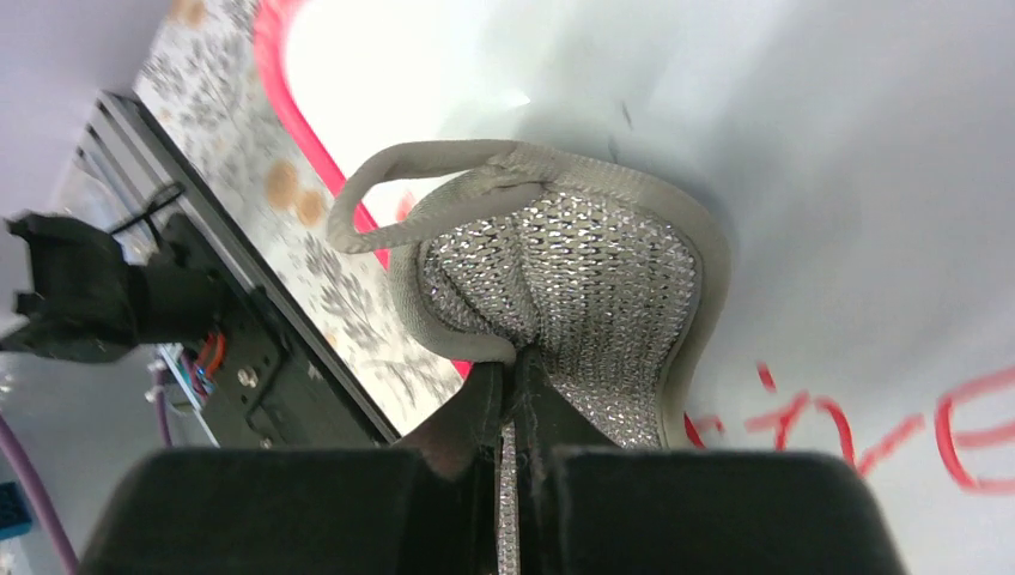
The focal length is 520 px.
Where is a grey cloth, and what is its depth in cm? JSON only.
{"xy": [561, 256], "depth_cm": 12.6}
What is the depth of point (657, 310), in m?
0.132
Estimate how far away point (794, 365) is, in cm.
14.8
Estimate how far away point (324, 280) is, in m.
0.378
